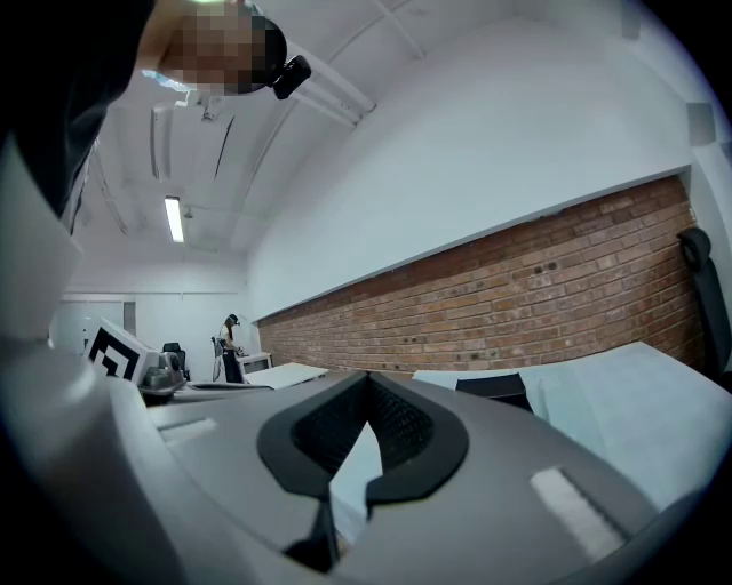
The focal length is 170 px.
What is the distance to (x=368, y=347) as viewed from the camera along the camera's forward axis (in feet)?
4.11

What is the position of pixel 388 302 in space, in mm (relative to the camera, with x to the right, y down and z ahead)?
(128, 89, 1135)

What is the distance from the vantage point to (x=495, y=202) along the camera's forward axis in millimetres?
589

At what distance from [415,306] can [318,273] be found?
2.893ft

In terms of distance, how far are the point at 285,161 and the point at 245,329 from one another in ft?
11.35

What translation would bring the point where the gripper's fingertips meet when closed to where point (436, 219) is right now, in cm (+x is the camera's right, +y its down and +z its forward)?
(33.4, -38.8, 67.1)

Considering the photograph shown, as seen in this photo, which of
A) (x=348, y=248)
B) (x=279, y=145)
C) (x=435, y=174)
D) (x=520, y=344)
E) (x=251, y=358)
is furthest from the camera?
(x=251, y=358)

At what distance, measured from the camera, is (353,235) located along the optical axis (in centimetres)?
115.9

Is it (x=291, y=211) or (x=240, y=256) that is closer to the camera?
(x=291, y=211)

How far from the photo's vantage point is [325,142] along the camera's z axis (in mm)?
1469

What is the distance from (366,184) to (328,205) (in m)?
0.44

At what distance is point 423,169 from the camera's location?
31.54 inches

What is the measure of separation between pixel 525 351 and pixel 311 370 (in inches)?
63.18

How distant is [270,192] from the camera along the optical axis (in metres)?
2.20

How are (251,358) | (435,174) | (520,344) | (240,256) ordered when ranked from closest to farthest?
(520,344) → (435,174) → (251,358) → (240,256)

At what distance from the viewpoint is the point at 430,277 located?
94.0 cm

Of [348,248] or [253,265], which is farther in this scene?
[253,265]

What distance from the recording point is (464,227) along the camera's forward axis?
0.69 m

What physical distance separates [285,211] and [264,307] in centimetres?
156.9

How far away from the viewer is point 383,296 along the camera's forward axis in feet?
3.80

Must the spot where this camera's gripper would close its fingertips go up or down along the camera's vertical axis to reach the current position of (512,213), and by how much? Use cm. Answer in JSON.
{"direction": "up", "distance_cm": 36.0}

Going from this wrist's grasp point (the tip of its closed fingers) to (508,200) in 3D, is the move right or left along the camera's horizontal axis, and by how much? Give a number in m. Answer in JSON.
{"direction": "right", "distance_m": 0.582}

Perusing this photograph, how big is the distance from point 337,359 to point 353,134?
199.1 cm

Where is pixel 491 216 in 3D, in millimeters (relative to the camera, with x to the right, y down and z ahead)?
(515, -305, 609)

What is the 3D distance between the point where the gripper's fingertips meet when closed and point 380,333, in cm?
110.7

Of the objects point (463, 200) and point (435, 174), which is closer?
point (463, 200)

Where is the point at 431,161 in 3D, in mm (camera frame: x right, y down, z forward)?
(333, -676, 767)
